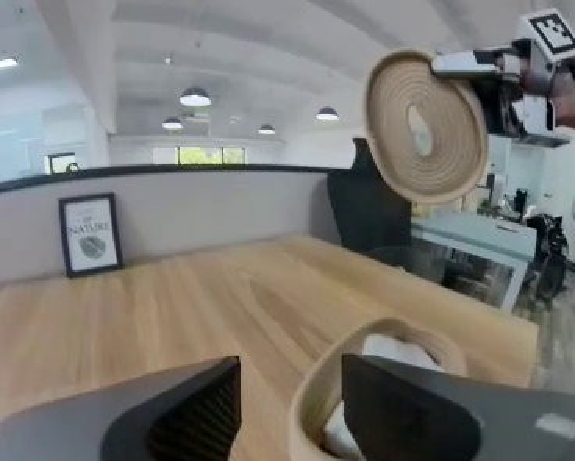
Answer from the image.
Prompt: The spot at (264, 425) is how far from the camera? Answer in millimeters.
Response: Approx. 203 millimeters

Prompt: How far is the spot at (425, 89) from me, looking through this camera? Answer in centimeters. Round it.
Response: Approx. 26 centimeters

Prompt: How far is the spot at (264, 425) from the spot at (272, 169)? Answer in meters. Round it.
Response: Approx. 0.78 meters

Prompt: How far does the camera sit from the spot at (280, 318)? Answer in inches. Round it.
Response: Approx. 16 inches

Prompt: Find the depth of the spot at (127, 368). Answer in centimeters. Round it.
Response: Approx. 26 centimeters

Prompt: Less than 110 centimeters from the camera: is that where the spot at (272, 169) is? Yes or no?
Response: Yes

